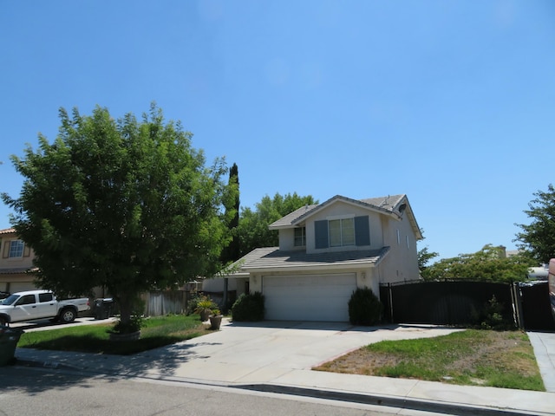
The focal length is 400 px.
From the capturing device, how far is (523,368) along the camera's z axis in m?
8.66

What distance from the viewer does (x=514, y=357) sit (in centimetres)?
980

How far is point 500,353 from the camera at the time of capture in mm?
10422

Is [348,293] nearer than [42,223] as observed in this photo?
No

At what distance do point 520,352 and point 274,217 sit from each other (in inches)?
1215

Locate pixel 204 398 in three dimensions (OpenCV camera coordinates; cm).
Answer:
(-134, 348, 730)

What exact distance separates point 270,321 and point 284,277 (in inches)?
91.8

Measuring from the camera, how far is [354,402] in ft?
23.1

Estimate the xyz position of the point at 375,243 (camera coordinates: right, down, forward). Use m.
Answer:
(5.02, 1.79, 20.39)

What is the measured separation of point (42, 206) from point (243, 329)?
371 inches

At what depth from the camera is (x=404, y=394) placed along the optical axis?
6965 mm

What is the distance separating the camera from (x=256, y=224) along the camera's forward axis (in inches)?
1567

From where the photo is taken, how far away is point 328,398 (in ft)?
24.0

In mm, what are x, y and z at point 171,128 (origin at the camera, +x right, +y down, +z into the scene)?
(-3688, -2755, 13875)

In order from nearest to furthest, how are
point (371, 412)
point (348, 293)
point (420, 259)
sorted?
point (371, 412) < point (348, 293) < point (420, 259)

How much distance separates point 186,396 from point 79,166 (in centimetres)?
785

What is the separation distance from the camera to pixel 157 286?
12.9 m

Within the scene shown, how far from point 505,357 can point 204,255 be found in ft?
29.7

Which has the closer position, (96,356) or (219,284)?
(96,356)

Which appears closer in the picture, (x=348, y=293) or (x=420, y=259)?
(x=348, y=293)

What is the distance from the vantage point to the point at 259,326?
18.2 meters

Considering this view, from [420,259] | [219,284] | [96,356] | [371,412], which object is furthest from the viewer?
[420,259]

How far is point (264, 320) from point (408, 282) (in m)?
7.48
